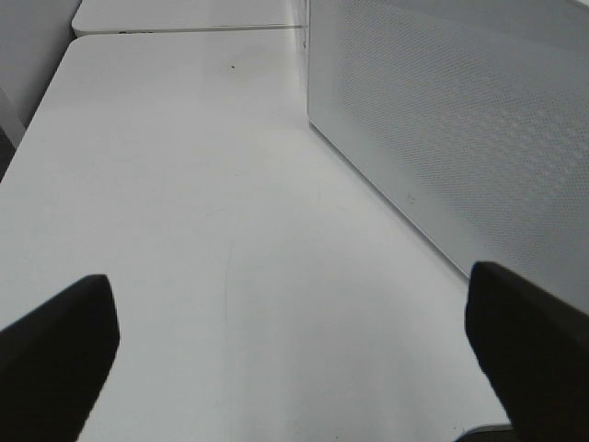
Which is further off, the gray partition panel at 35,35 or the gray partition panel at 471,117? the gray partition panel at 35,35
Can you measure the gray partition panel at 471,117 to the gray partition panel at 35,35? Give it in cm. 61.2 centimeters
